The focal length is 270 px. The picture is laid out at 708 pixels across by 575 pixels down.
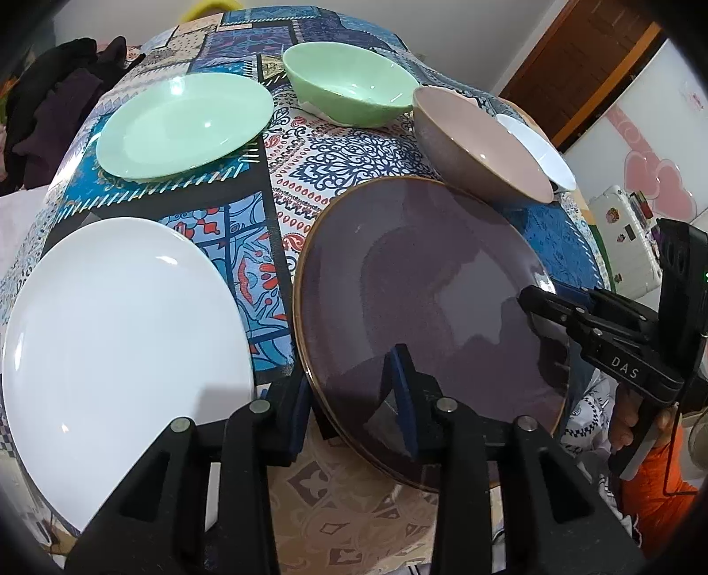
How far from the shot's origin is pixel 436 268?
6.29 inches

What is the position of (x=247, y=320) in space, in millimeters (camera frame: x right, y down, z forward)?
(-56, 18, 134)

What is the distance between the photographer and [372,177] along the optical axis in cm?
18.1

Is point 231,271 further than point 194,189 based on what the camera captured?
No

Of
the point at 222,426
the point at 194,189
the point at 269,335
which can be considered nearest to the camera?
the point at 222,426

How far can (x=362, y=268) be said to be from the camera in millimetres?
139

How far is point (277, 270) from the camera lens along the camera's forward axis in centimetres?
14.5

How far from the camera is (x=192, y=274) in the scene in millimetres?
123

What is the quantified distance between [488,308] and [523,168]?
0.172m

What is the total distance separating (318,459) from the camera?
0.105 metres

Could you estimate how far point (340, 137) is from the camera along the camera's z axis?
0.680 feet

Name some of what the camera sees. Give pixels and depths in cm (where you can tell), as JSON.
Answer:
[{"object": "green bowl", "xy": [350, 84], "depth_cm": 24.8}, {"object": "dark purple plate", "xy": [421, 288], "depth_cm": 15.0}, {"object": "green plate", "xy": [186, 124], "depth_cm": 18.5}, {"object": "orange sleeve", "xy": [651, 465]}, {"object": "white plate", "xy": [128, 345], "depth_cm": 10.6}, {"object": "pinkish-grey bowl", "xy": [482, 142], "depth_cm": 23.8}]

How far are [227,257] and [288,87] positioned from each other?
0.211 meters

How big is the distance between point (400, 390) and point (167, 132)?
0.898ft

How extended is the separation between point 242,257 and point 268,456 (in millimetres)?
111

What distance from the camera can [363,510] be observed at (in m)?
0.093

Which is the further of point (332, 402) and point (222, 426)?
point (332, 402)

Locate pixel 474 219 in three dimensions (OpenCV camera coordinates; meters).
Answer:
(0.088, -0.049, 0.182)
